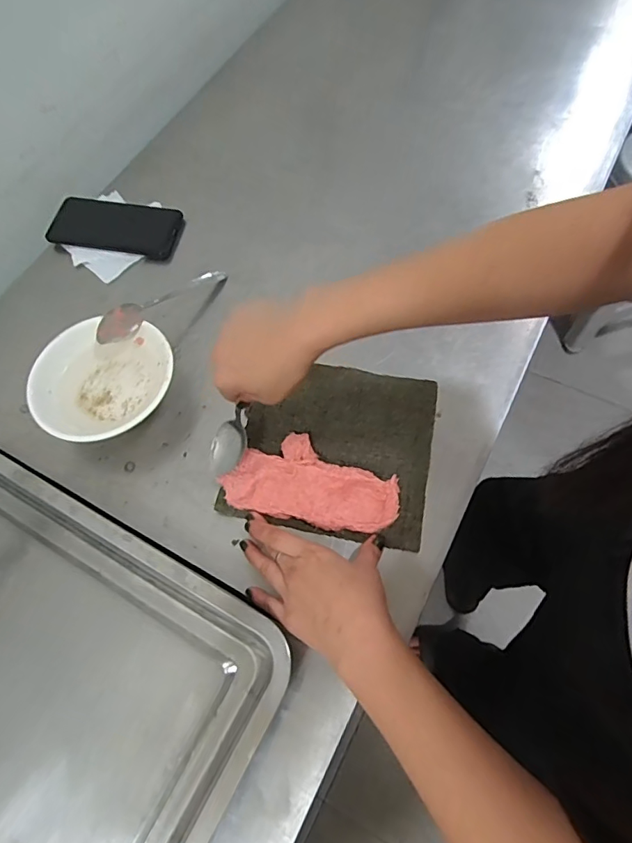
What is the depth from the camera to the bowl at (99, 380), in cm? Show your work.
Edges: (27, 380), (172, 380)
Actual size across the line of sight ≈ 15.3 cm
Size in pixels = 172 − 27 = 145 px
Focal length ≈ 480 px
Depth = focal length × actual size ÷ size in pixels = 480 × 15.3 ÷ 145 = 50.6 cm
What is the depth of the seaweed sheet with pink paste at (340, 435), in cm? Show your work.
Edges: (244, 429), (434, 429)
Actual size across the line of sight ≈ 18.9 cm
Size in pixels = 434 − 244 = 190 px
Depth = focal length × actual size ÷ size in pixels = 480 × 18.9 ÷ 190 = 47.7 cm
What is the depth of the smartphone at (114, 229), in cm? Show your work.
Edges: (54, 216), (179, 238)
Actual size across the line of sight ≈ 16.7 cm
Size in pixels = √((179 − 54)² + (238 − 216)²) = 127 px
Depth = focal length × actual size ÷ size in pixels = 480 × 16.7 ÷ 127 = 63.1 cm
